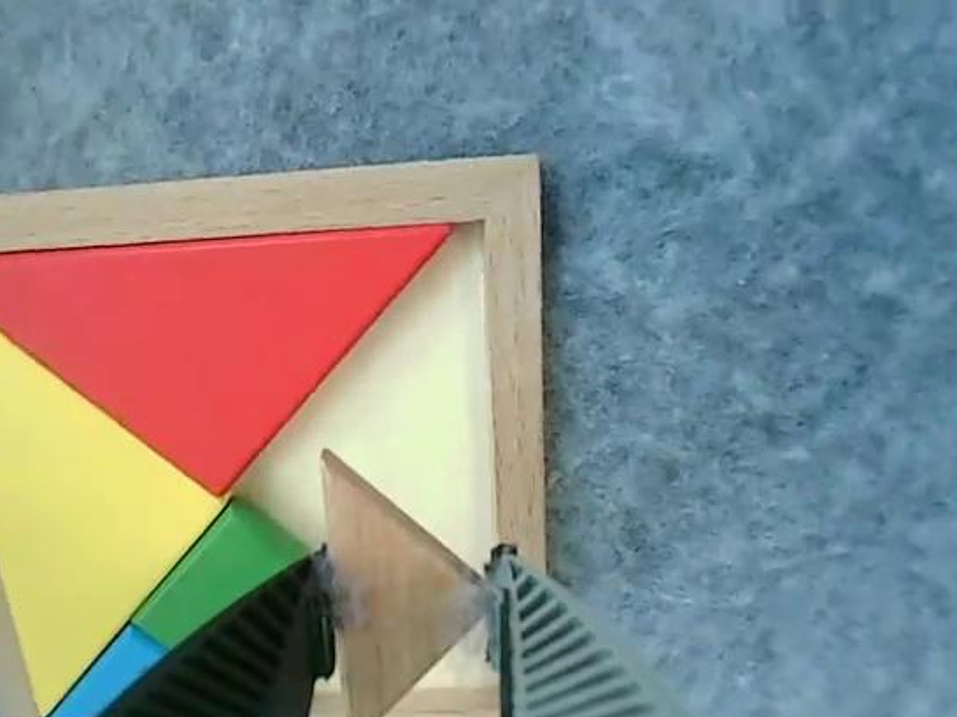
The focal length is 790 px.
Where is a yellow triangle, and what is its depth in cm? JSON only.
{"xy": [49, 507], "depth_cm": 16.2}
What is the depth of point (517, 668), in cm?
9.6
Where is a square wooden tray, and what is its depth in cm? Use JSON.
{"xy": [514, 353], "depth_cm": 14.2}
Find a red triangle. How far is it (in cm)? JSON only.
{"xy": [190, 333], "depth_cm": 14.5}
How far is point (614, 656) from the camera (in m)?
0.094
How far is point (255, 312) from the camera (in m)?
0.143
